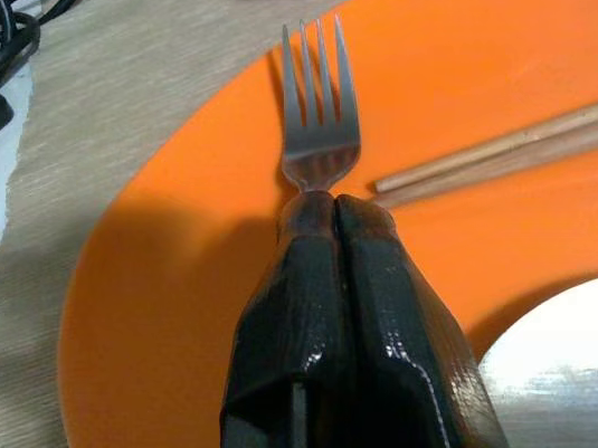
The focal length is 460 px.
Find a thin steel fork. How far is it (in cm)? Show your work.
Position in the image: (321, 146)
Opposite edges: (284, 103), (356, 103)
Span in pixels = 356 - 284 = 72 px
Real span ~ 2.5 cm
Distance from the camera = focal length * real span / span in pixels = 460 * 2.5 / 72 = 16.0 cm
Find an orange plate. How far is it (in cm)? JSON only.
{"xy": [518, 28], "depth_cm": 15.1}
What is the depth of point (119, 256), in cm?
13.8
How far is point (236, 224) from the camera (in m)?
0.140
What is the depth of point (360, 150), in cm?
14.3
